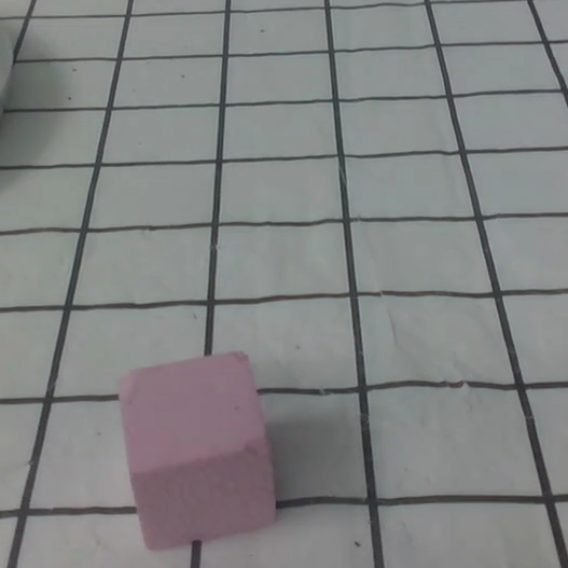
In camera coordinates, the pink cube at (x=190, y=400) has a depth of 25.0 centimeters.
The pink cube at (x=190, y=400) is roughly 3.4 centimeters across.
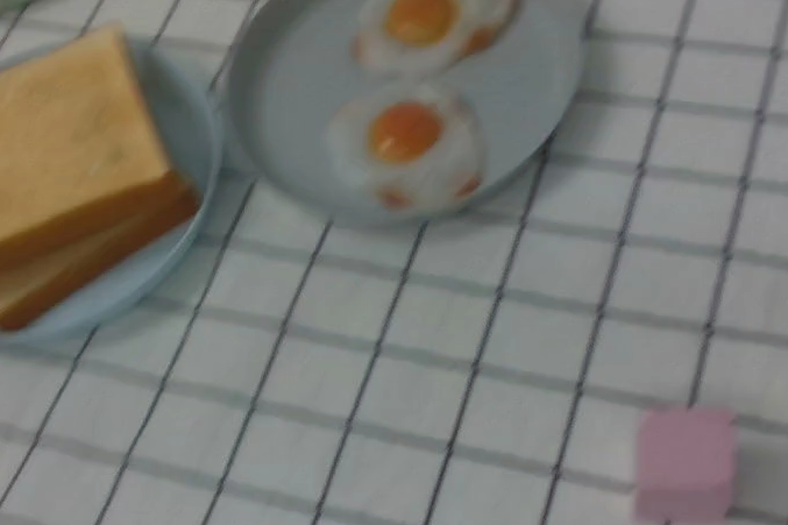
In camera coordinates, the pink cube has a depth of 41.1 centimeters.
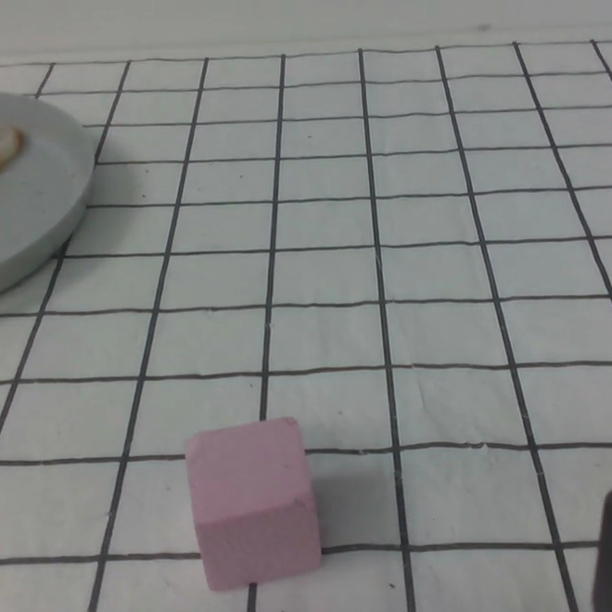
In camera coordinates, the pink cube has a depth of 24.1 centimeters.
